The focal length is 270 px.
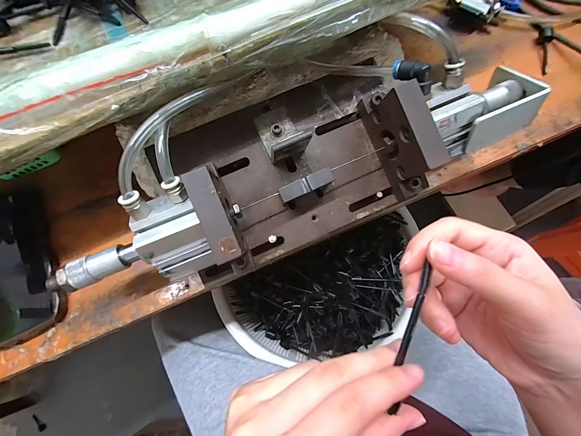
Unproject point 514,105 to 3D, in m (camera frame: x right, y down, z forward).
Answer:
(0.190, -0.096, 0.232)

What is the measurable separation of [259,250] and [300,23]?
19.1cm

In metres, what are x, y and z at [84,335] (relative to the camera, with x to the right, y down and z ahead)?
(-0.204, 0.116, 0.270)

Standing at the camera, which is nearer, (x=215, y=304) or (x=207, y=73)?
(x=207, y=73)

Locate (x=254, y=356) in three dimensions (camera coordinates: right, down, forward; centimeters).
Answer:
(-5.6, 21.1, 41.8)

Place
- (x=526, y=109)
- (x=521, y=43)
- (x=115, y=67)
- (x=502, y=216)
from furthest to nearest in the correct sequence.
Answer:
(x=502, y=216), (x=521, y=43), (x=526, y=109), (x=115, y=67)

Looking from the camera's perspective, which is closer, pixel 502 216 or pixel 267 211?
pixel 267 211

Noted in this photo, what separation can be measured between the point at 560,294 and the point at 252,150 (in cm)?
24.6

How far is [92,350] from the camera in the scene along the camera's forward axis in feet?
2.949

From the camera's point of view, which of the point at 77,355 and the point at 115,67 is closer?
the point at 115,67

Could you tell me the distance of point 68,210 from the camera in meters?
0.324

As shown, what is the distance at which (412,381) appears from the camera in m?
0.135

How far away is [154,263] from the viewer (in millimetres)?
215

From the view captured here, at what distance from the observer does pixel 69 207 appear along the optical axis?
32.5cm

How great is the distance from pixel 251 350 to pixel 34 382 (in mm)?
923

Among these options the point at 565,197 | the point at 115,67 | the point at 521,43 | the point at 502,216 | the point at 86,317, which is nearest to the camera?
the point at 115,67

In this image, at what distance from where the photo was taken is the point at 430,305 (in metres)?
0.159

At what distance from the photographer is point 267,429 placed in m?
0.118

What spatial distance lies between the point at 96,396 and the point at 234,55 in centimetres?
111.7

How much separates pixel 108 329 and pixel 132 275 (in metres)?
0.055

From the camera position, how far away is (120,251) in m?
0.224

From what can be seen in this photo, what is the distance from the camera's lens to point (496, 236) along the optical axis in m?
0.169

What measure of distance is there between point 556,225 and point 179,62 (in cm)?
151.4
